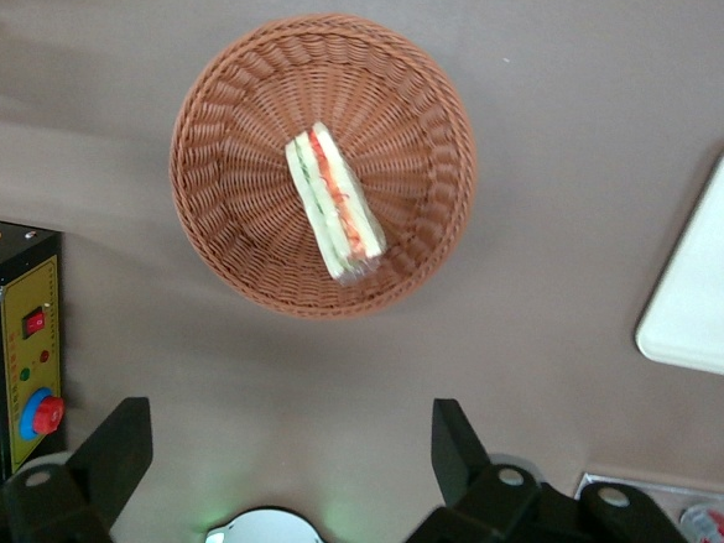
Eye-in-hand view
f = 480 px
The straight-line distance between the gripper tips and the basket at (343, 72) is 37.8 cm.
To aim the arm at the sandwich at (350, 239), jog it 3.0 cm right and 2.1 cm up.
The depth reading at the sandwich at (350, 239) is 41.4 cm.
